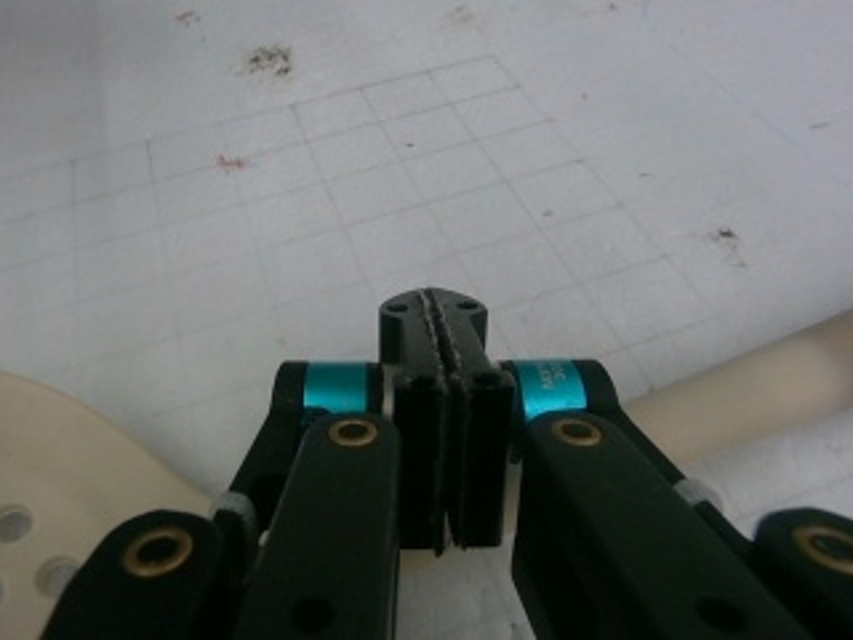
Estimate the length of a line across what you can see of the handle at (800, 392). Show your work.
True size ≈ 1.6 cm
Opposite edges: (779, 342), (812, 420)
Size in pixels = √((812 - 779)² + (420 - 342)²) = 85 px
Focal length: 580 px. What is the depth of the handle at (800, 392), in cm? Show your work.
Depth = focal length · true size / size in pixels = 580 · 1.6 / 85 = 10.9 cm
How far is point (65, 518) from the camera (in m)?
0.113
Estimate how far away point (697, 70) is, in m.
0.184
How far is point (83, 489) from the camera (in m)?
0.116
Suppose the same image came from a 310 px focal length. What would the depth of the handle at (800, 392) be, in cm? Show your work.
Depth = focal length · true size / size in pixels = 310 · 1.6 / 85 = 5.8 cm
